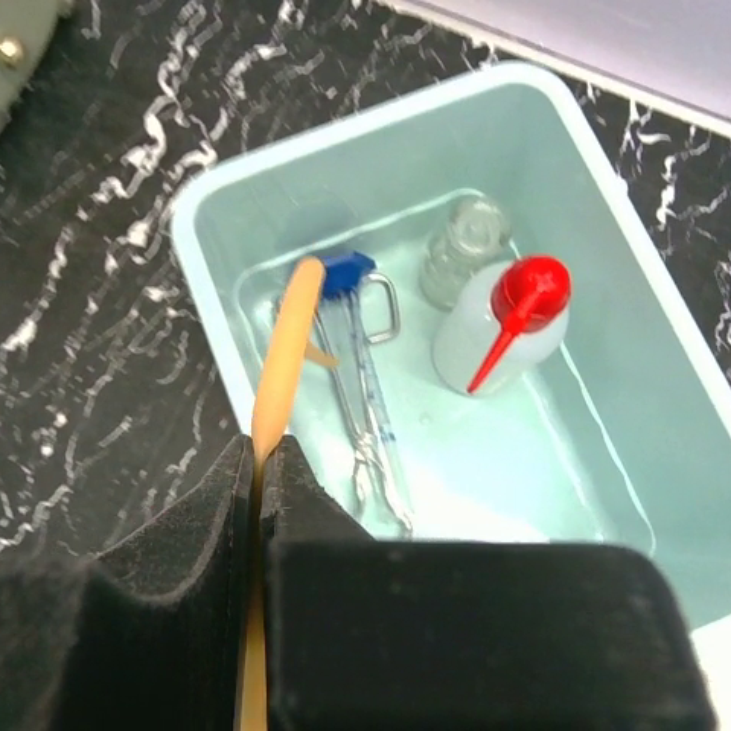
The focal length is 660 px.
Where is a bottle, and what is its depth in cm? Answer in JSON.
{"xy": [501, 328], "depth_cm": 31.0}
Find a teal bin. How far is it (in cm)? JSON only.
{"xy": [609, 456], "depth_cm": 39.7}
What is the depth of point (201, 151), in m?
0.492
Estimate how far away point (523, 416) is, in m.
0.437
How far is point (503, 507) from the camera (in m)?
0.425
